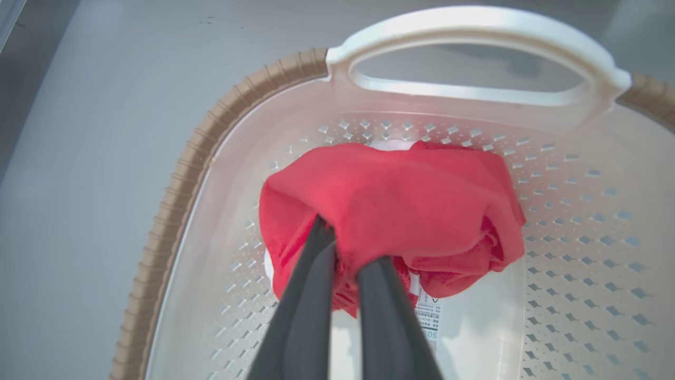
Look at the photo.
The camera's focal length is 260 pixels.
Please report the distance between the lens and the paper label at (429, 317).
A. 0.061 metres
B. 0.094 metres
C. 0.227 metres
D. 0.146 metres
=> C.
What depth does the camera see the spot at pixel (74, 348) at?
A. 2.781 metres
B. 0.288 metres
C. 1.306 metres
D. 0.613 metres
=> B.
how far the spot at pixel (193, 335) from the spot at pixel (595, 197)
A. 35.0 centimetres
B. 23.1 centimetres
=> B.
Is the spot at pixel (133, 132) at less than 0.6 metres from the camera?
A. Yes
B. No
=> A.
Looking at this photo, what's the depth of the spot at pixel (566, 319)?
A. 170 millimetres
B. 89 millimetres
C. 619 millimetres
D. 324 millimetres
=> A.
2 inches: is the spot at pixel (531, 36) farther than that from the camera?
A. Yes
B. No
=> A.
